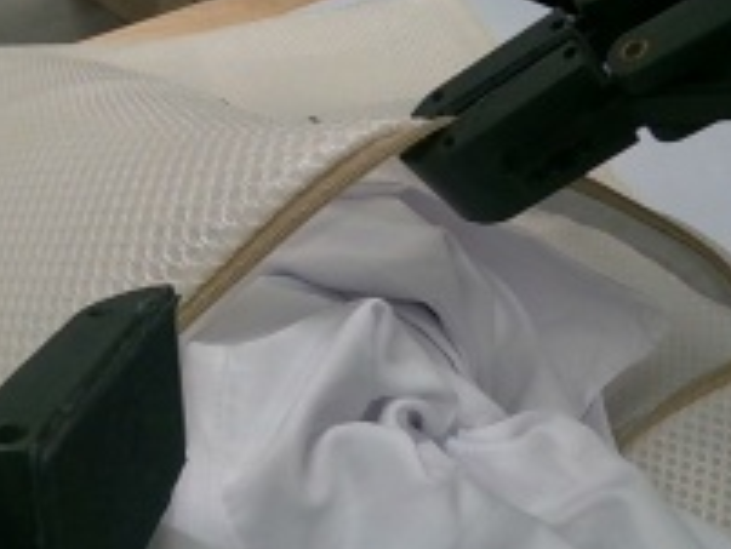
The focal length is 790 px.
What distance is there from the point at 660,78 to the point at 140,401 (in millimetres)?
96

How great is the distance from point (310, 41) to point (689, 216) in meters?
0.23

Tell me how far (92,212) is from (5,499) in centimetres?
12.3

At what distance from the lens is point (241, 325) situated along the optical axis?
15.8 cm

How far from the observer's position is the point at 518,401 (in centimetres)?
18.1

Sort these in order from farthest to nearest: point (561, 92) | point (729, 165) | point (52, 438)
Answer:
1. point (729, 165)
2. point (561, 92)
3. point (52, 438)

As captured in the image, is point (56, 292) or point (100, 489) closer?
point (100, 489)

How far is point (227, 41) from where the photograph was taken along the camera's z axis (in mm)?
451

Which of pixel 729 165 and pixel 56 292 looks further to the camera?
pixel 729 165

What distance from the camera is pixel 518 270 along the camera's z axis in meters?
0.19

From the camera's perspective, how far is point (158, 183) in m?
0.17

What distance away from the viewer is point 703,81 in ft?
0.43

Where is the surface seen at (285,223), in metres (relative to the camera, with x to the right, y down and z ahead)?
(-0.015, -0.009, 0.146)

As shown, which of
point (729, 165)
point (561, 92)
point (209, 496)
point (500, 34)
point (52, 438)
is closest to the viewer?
point (52, 438)

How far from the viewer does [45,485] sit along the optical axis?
0.06m

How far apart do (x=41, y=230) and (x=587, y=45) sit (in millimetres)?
127

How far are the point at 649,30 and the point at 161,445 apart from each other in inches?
3.97

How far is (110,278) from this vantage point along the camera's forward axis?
0.16 metres

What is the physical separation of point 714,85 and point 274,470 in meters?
0.09

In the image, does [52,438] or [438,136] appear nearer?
[52,438]

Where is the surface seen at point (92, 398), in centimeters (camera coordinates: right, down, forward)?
(-2.5, 1.1, 7.3)

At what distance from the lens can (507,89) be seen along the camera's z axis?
0.14 m

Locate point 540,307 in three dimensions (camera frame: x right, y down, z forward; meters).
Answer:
(0.042, 0.008, 0.191)
